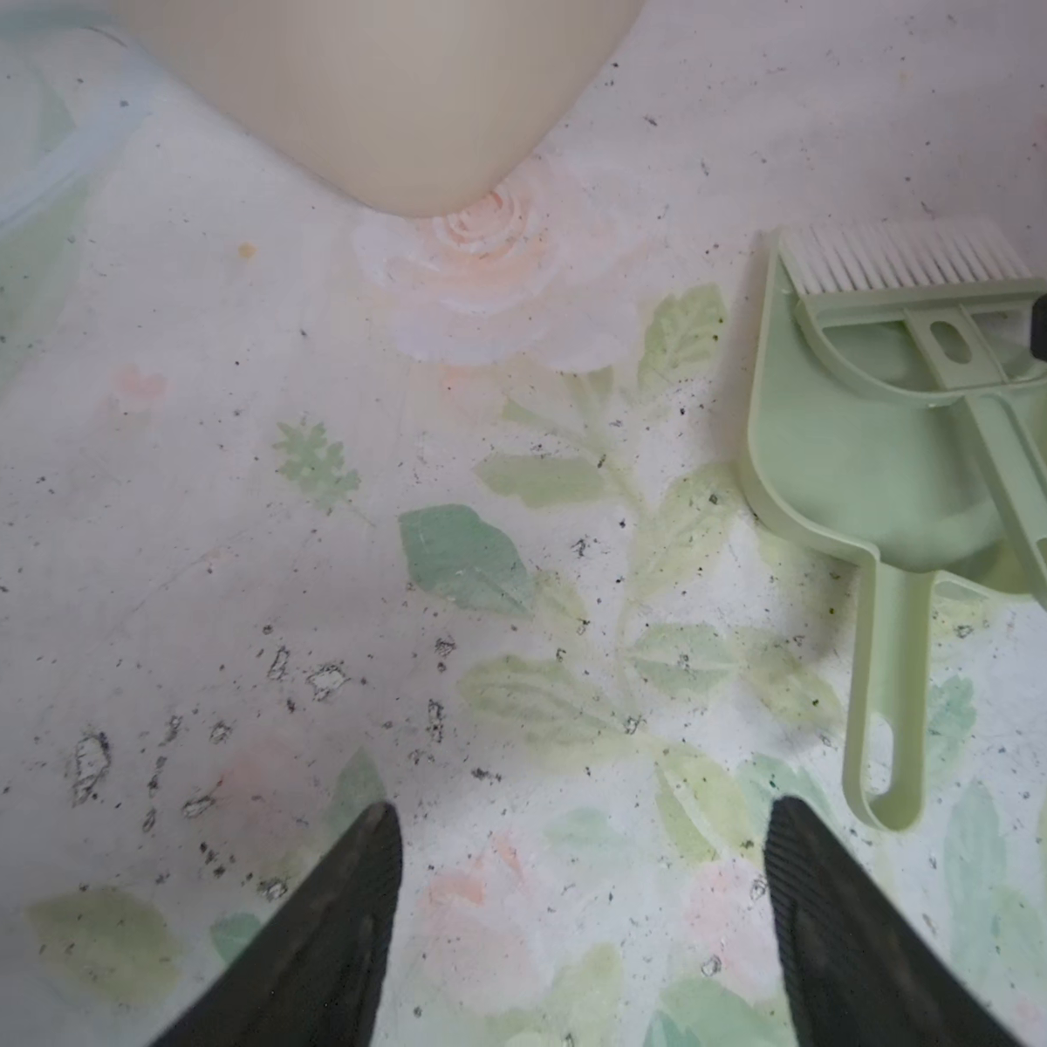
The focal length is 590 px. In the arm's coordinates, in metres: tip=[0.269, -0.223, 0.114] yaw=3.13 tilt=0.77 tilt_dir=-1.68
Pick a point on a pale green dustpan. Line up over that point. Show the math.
Pale green dustpan: at (874, 474)
Going straight down, the gripper lands at: (555, 772)
Error right in the image ~ 0.122 m
Error up in the image ~ 0.097 m
Image right, in the arm's axes = (cos(yaw), sin(yaw)) = (cos(3.13), sin(3.13)) = (-1.000, 0.012)
Image up, in the arm's axes = (-sin(yaw), cos(yaw)) = (-0.012, -1.000)
Move = error right * image right + error up * image up = 0.122 * (-1.000, 0.012) + 0.097 * (-0.012, -1.000) = (-0.123, -0.096) m
Target = tip + move = (0.269, -0.223) + (-0.123, -0.096) = (0.146, -0.319) m
Length of the move = sqrt((-0.123)**2 + (-0.096)**2) = 0.156 m
Lined up before the move (within 0.02 m)? 0.156 >= 0.02, so no
